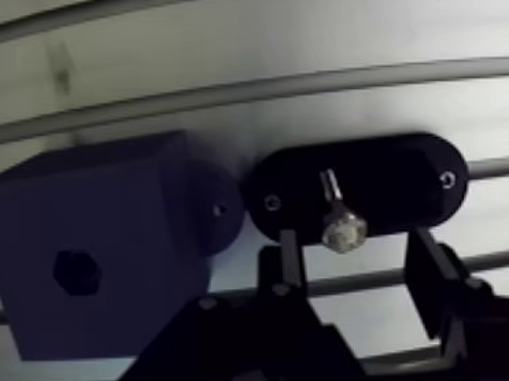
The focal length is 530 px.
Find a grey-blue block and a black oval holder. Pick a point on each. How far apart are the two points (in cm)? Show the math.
Grey-blue block: at (124, 211), depth ≈ 17.7 cm
Black oval holder: at (398, 177), depth ≈ 23.1 cm
Gap across the image ≈ 10.9 cm
Depth gap = 23.1 − 17.7 = 5.4 cm
Total distance = √(gap across the image² + depth gap²) = √(10.9² + 5.4²) = 12.2 cm
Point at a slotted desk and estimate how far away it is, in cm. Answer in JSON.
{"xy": [371, 34], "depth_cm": 22.8}
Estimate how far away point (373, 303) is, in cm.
26.3
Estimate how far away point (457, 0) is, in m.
0.22
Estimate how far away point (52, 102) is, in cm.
23.6
